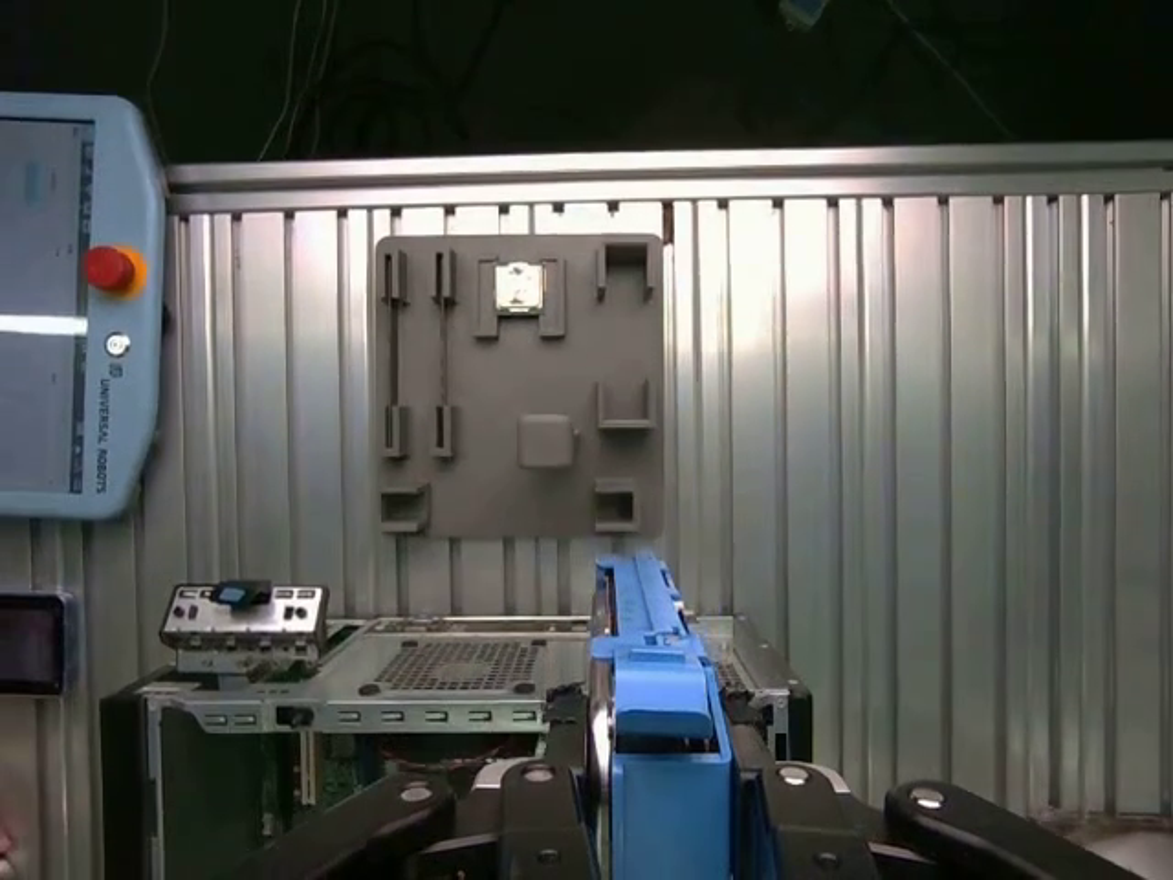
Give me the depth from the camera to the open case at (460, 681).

0.390 m

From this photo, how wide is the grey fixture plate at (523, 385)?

0.204 m

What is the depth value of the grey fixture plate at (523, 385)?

0.522 m

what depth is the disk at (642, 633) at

0.180 m

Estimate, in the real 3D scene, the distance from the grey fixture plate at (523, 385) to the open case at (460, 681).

0.217 m

